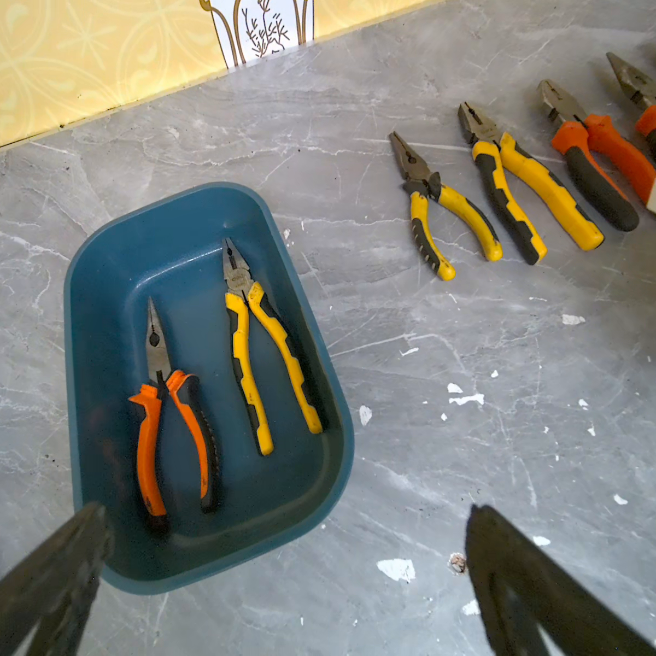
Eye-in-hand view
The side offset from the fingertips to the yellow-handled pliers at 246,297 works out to 2.8 cm to the left.
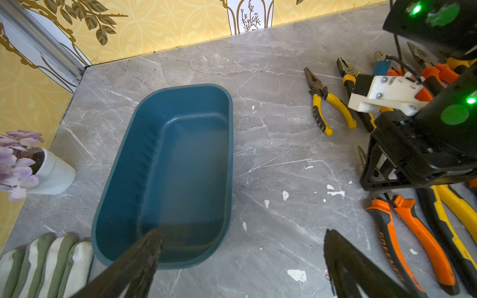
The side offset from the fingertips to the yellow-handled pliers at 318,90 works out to 15.0 cm to the right.
